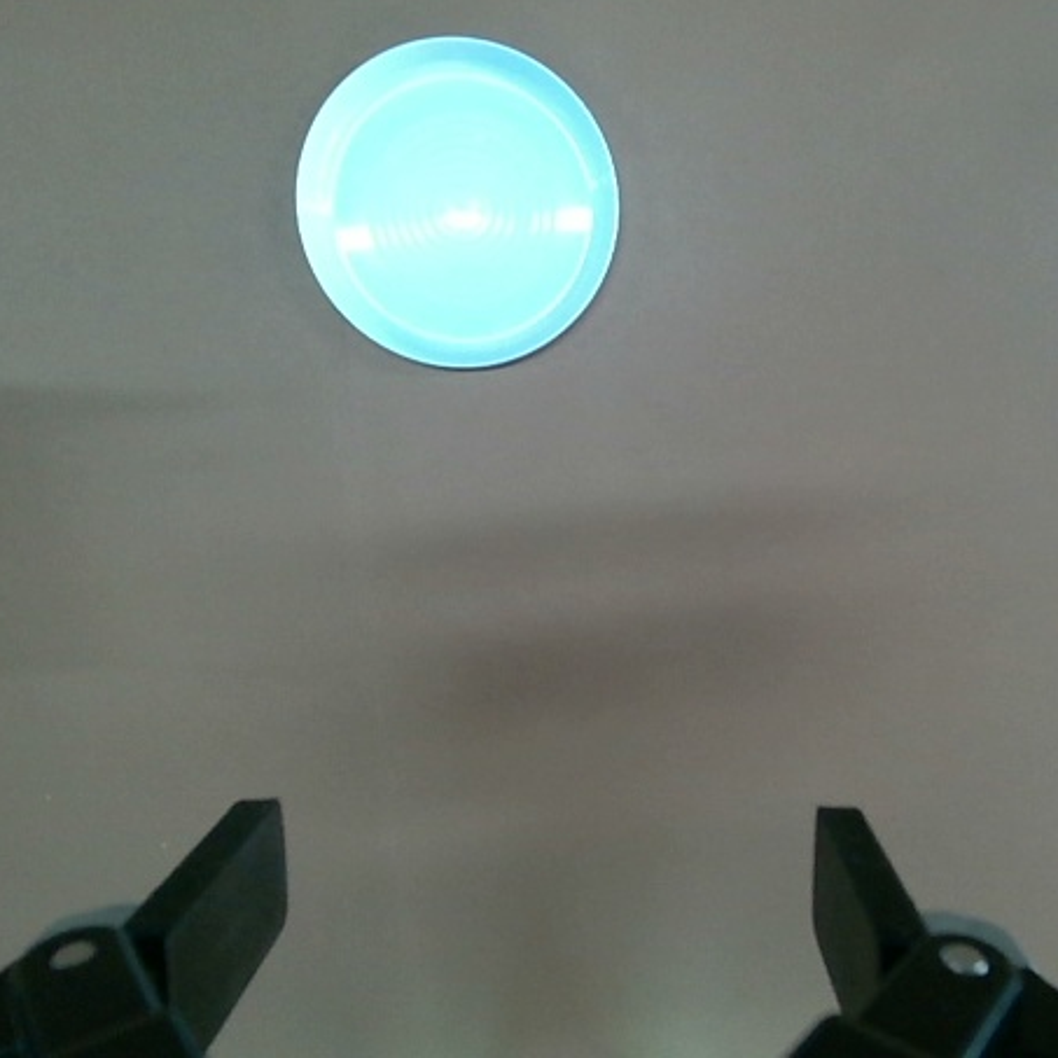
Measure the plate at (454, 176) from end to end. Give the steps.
Real size ≈ 18.6 cm
Edge pixels: (457, 38), (457, 367)
Size in pixels = 367 - 38 = 329 px
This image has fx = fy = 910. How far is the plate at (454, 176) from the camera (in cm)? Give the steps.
Depth = focal length · real size / size in pixels = 910 · 18.6 / 329 = 51.4 cm
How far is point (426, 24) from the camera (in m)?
0.519
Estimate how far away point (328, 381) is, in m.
0.547
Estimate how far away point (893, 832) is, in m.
0.631
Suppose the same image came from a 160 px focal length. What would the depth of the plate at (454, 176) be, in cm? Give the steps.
Depth = focal length · real size / size in pixels = 160 · 18.6 / 329 = 9.0 cm
